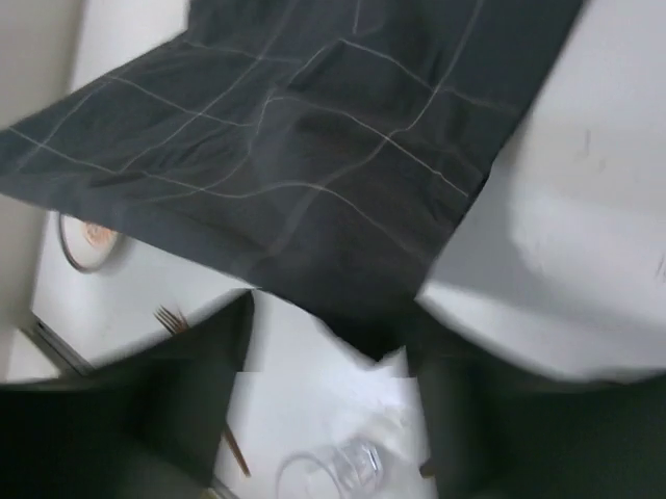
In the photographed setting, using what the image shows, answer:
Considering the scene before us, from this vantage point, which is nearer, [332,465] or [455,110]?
[455,110]

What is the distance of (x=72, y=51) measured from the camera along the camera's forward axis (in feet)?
2.36

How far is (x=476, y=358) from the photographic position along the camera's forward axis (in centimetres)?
8.6

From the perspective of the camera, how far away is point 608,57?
265 millimetres

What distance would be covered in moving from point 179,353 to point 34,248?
0.85 meters

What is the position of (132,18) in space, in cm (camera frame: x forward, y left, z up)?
(60.8, 31.6, 34.4)

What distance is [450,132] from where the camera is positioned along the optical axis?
11.50 inches

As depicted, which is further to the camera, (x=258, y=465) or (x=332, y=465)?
(x=258, y=465)

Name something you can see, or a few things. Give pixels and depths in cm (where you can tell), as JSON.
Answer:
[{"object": "glass", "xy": [333, 467]}, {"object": "fork", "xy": [167, 315], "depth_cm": 51.6}]

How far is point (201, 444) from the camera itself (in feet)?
0.30

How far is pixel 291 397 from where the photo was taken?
1.300 feet

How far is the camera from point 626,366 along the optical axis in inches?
9.85

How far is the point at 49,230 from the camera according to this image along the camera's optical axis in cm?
73.2

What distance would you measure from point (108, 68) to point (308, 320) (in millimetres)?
551

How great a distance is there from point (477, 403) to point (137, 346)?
58.5 centimetres

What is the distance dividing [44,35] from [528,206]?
32.30 inches

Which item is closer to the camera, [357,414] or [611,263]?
[611,263]

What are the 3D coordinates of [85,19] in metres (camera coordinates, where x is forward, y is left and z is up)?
(0.701, 0.445, 0.395)
